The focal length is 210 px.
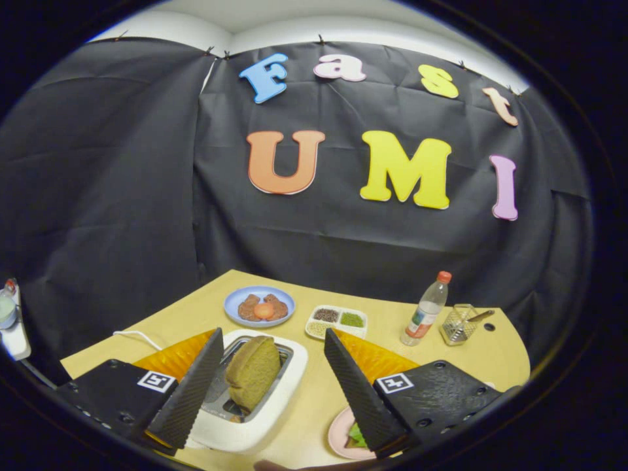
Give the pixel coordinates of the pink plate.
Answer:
(339, 435)

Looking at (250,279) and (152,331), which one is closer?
(152,331)

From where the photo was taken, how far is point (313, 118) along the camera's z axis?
0.729m

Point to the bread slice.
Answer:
(253, 371)

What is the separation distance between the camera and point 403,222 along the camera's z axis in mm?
736

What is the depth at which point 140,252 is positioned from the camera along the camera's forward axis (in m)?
0.581

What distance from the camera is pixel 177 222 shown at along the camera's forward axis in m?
0.740

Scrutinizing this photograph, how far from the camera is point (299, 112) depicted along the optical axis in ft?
2.399

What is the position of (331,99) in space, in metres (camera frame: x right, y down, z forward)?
(0.101, -0.643, 0.690)

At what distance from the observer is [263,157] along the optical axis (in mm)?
781

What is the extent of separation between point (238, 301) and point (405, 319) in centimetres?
51.1

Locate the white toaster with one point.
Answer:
[248, 429]

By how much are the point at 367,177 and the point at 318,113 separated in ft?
1.191

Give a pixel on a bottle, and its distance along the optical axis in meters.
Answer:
[425,309], 0.410 meters

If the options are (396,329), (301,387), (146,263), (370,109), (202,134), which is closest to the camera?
(301,387)

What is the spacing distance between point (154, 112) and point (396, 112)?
96.1 cm

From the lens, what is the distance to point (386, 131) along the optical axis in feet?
2.245

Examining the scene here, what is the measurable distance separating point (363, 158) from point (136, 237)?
903 millimetres

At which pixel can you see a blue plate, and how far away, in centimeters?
(235, 302), 54.5 centimeters

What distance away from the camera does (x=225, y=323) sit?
17.91 inches

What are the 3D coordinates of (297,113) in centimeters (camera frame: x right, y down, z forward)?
(-4.5, -58.1, 73.4)

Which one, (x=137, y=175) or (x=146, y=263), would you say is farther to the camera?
(x=146, y=263)
